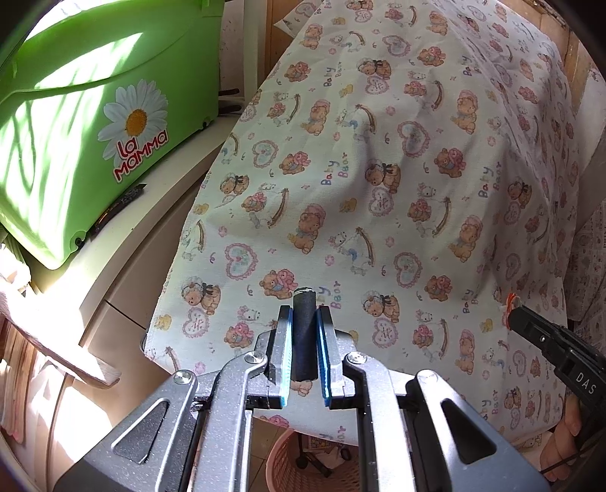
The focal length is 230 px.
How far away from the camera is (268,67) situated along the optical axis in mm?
318

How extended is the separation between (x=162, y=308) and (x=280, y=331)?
0.149 meters

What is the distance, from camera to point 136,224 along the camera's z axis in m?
0.217

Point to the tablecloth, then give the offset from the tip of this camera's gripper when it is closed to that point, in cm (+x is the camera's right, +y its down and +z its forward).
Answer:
(379,170), offset (7.5, -11.4, 7.6)

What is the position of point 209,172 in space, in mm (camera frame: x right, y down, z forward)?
(-115, -100, 264)

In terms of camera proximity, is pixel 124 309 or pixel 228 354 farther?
pixel 124 309

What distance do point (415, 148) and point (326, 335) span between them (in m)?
0.189

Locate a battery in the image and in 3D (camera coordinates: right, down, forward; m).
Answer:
(304, 337), at (0.001, 0.041, 0.108)

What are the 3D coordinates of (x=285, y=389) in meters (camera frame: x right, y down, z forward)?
(-0.005, 0.045, 0.067)

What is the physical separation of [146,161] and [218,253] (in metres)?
0.185

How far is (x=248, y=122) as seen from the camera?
25.5 cm

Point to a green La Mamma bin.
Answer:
[95,125]

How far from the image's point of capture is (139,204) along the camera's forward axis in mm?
236

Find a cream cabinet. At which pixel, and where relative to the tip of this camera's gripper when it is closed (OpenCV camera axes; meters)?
(125, 273), offset (-0.212, -0.010, 0.092)

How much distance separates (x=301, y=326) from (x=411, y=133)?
0.194 metres

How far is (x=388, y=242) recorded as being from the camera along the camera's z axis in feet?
0.724

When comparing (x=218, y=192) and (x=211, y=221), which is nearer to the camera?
(x=211, y=221)

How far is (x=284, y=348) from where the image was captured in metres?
0.085

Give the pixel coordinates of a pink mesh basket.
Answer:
(280, 469)

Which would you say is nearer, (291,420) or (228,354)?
(291,420)

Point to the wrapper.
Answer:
[509,303]

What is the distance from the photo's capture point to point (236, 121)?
0.377 m

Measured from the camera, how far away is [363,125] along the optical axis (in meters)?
0.191
